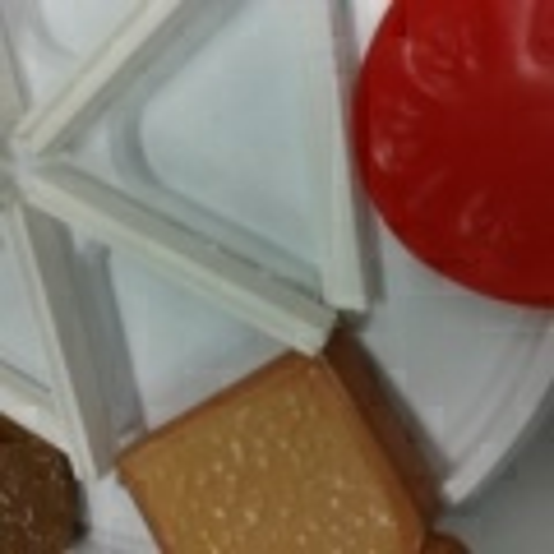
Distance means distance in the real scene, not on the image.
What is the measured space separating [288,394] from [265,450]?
0.057 ft

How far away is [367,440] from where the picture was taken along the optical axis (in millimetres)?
161

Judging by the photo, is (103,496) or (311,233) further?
(103,496)

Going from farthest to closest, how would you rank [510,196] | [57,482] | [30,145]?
[57,482] → [30,145] → [510,196]

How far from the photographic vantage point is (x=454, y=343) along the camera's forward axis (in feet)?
0.531

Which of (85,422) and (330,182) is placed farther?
(85,422)

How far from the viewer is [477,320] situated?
157 mm

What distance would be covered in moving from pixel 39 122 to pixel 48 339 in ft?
0.186

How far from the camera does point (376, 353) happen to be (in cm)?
17.1

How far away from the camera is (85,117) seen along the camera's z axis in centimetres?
16.2

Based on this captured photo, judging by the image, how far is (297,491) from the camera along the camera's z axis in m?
0.172

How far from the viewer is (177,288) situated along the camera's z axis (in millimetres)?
186

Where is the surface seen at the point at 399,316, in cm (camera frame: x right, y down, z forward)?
(2.4, 0.4, 16.5)

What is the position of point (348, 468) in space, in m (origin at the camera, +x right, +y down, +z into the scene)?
(0.011, 0.040, 0.164)

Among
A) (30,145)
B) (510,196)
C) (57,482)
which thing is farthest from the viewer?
(57,482)

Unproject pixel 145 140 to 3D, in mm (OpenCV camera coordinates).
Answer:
(-38, -39, 174)

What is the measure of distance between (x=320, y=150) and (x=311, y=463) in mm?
75

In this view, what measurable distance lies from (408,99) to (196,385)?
0.100 m

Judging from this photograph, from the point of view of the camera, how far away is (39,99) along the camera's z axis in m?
0.169

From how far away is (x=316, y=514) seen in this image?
0.171 m

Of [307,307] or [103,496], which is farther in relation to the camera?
[103,496]

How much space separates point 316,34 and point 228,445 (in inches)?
4.00

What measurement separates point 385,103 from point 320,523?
99 millimetres
